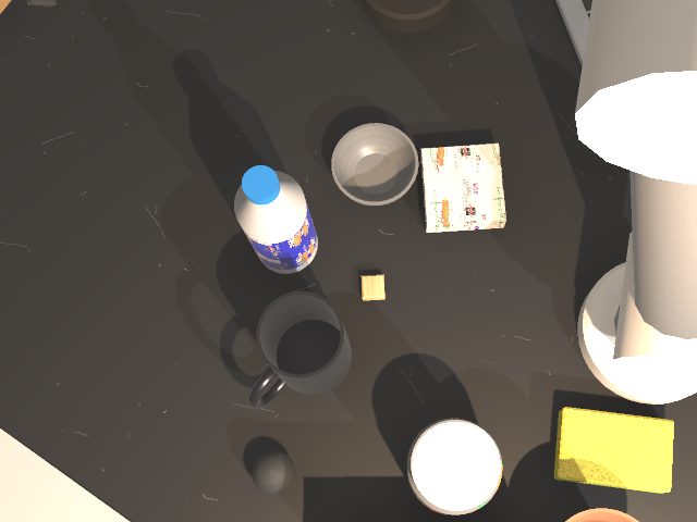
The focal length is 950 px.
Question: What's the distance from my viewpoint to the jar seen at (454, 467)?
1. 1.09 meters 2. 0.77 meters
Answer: 2.

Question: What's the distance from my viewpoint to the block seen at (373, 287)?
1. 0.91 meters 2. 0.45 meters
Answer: 1.

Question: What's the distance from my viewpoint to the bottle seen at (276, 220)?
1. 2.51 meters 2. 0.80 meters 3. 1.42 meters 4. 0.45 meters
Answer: 2.

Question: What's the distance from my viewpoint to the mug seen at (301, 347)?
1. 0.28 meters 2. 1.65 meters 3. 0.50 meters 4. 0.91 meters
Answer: 4.

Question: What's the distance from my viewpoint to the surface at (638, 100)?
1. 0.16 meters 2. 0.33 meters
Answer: 2.

